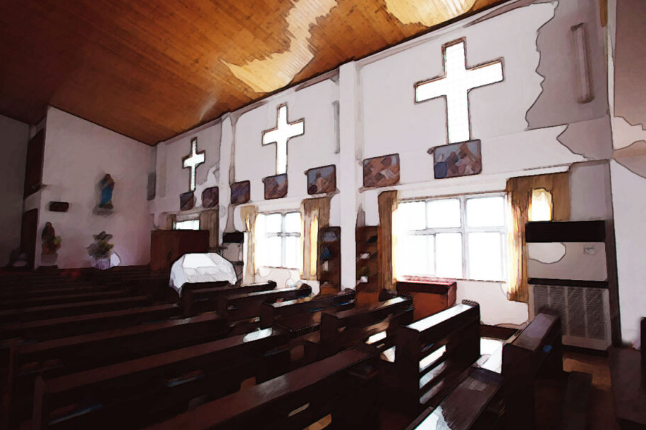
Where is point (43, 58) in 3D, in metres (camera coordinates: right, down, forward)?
(-5.80, -3.26, 6.81)

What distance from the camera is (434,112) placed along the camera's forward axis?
5192 millimetres

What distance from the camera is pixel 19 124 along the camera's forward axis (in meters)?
10.1

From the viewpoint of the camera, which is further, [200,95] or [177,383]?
[200,95]

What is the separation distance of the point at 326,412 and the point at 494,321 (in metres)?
3.96

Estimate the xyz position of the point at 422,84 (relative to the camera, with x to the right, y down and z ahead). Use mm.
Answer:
(1596, -2101, 5375)

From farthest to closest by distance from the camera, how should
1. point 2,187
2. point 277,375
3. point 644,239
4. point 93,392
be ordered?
point 2,187
point 644,239
point 277,375
point 93,392

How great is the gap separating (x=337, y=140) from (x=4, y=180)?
10.3m

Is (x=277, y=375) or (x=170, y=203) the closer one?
(x=277, y=375)

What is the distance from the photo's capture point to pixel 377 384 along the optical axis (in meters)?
1.47

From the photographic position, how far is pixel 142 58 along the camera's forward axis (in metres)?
6.50

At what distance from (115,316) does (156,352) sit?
26.6 inches

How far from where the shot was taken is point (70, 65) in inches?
276

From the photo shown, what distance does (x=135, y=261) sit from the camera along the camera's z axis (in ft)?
34.4

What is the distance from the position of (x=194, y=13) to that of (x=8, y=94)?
693 centimetres

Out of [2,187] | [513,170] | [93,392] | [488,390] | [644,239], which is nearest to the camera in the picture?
[93,392]

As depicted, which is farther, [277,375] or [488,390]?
[277,375]

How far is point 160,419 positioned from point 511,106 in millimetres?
5084

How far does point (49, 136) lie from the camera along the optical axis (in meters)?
9.04

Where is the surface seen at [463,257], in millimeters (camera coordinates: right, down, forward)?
(2052, 619, 4960)

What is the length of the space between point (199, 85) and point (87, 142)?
4983 mm

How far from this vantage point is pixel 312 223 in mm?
6467

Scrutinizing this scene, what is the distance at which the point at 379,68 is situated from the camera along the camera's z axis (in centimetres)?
582
